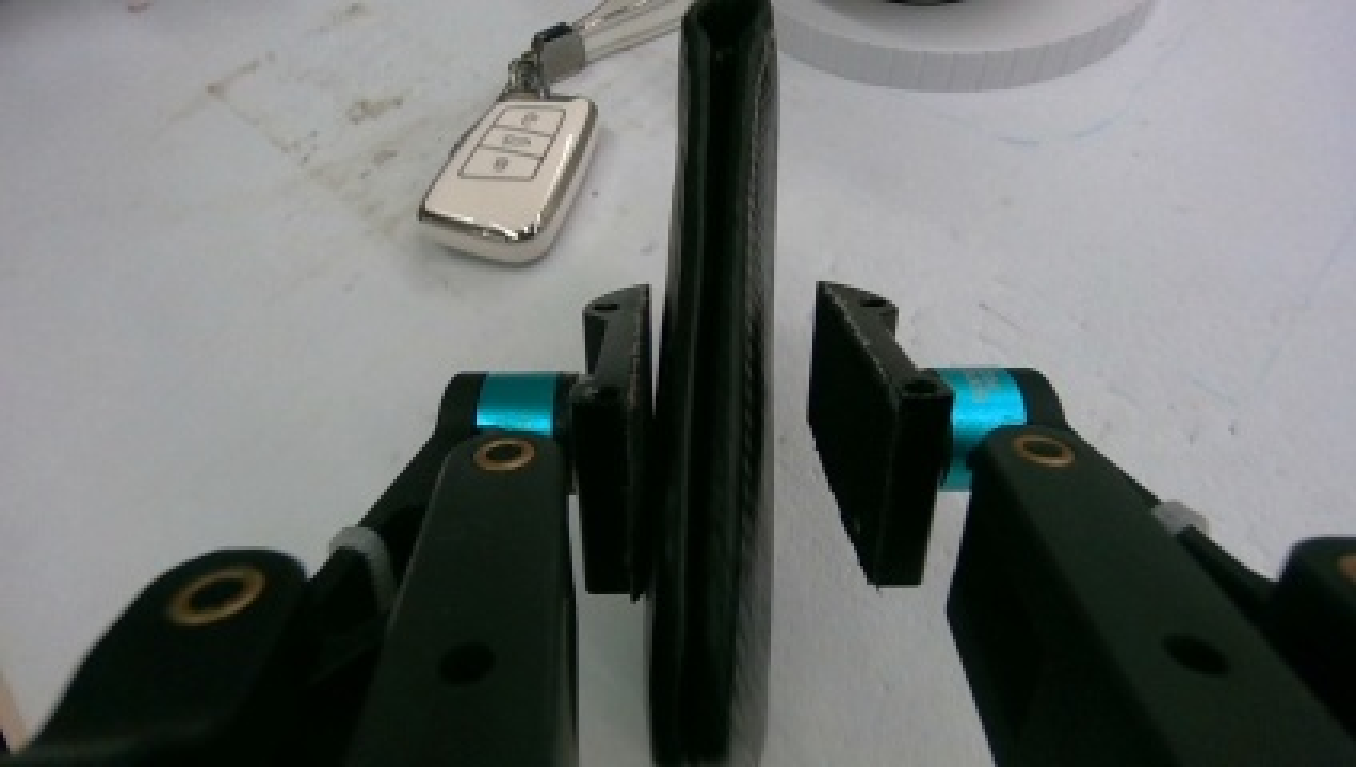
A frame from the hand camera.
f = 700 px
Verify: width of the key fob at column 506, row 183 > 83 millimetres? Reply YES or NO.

NO.

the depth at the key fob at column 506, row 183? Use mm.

~209 millimetres.

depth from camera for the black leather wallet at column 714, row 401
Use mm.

~93 millimetres.

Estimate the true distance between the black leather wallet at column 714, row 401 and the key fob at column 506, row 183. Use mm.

~143 millimetres.

